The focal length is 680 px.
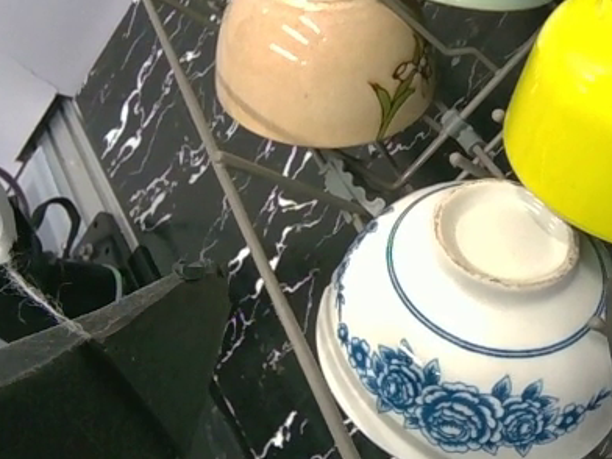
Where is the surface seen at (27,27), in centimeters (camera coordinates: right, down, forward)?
(-28.1, -21.0, 75.7)

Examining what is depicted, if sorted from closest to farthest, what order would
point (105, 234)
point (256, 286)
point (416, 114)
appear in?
1. point (416, 114)
2. point (256, 286)
3. point (105, 234)

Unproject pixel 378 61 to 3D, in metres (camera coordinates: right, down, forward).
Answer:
(0.034, -0.078, 0.313)

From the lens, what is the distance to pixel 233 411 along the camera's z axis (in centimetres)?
49.2

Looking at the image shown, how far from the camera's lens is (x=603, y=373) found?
20.4 centimetres

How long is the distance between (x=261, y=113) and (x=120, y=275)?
0.323 meters

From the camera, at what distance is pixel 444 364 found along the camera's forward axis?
7.89 inches

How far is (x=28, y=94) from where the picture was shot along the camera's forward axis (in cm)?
80.2

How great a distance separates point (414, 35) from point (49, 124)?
0.613 m

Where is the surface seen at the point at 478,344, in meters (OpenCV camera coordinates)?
(0.051, 0.034, 0.198)

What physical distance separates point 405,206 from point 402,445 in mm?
81

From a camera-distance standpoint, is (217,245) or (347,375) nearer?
(347,375)

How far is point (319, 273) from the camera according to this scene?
462 millimetres

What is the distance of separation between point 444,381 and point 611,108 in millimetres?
94

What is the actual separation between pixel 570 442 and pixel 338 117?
178 mm

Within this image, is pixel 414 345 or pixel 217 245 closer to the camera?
pixel 414 345

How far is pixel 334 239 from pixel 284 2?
0.607 ft

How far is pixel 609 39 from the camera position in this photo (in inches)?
7.05

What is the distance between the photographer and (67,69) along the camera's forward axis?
801 millimetres

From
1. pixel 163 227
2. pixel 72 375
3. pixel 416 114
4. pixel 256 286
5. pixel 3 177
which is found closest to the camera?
pixel 72 375

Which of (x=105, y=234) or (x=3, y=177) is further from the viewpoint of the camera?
(x=3, y=177)

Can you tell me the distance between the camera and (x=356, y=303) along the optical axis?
0.734 ft

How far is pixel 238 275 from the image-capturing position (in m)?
0.524
